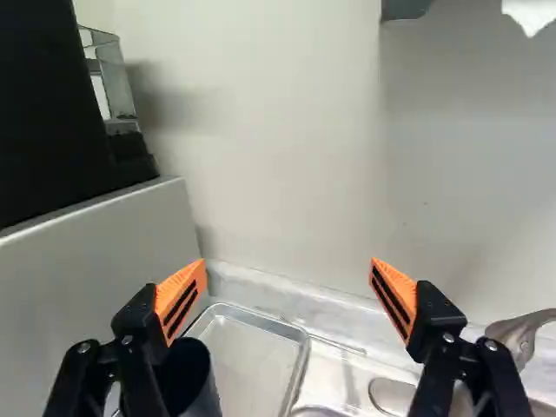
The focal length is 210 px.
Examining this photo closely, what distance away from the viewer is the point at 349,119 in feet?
0.972

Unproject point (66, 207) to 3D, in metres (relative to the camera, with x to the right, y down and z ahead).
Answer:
(-0.247, -0.010, 0.229)

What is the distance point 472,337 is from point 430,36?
1.457ft

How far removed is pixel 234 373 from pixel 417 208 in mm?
419

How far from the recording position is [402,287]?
13.7 cm

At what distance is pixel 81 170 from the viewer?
0.242 m

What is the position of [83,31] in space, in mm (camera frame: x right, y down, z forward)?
(-259, -236, 252)

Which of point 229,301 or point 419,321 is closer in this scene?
point 419,321

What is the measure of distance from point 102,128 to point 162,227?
0.490 ft

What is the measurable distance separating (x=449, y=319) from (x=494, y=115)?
0.914ft

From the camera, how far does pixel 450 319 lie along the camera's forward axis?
9.9 cm

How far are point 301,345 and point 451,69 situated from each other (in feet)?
1.591

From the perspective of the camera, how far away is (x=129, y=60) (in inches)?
14.82

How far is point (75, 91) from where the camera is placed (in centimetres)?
22.9

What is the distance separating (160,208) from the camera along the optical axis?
31.7 centimetres

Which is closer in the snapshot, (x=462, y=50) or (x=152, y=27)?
(x=462, y=50)

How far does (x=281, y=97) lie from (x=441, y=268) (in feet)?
1.219

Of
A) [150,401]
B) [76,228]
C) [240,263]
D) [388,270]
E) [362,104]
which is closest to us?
[150,401]

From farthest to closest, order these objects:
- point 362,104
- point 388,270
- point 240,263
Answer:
point 240,263 > point 362,104 > point 388,270

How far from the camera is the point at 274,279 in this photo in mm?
458

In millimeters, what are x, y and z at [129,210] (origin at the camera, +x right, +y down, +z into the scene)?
(-208, -7, 274)

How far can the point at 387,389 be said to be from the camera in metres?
0.341

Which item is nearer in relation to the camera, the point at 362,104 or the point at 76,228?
the point at 76,228
